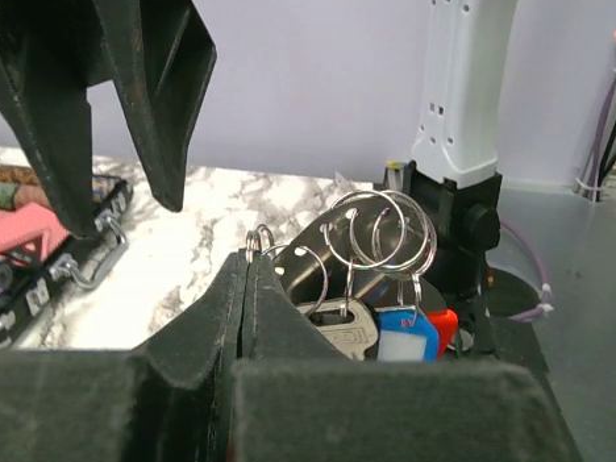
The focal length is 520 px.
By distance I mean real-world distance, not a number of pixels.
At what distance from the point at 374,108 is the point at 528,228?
275 millimetres

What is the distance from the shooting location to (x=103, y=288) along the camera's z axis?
0.532m

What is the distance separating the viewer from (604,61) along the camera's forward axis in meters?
0.711

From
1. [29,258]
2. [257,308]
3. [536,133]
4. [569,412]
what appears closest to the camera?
[257,308]

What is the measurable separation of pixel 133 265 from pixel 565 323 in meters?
0.459

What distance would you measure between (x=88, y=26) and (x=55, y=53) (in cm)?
1.7

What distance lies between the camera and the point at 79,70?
8.07 inches

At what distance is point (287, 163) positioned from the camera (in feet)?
2.732

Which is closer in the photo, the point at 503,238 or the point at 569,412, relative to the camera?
the point at 569,412

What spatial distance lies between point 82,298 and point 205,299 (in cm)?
46.3

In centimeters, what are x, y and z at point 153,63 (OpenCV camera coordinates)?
(-5.4, -5.9, 17.5)

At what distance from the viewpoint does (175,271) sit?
0.566 meters

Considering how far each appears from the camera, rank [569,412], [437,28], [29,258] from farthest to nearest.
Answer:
[29,258]
[569,412]
[437,28]

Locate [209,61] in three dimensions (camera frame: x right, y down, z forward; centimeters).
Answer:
(-4.0, -7.0, 20.7)

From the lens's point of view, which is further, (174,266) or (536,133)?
(536,133)

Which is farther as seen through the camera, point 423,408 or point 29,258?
point 29,258

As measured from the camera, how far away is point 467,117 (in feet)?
1.409

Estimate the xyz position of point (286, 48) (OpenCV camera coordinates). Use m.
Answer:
(-0.032, -0.267, 0.738)

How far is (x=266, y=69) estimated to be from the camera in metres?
0.756

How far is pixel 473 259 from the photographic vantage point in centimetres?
51.3

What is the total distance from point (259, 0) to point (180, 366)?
0.724 meters

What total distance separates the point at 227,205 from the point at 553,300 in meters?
0.408

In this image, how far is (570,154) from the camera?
0.784 meters
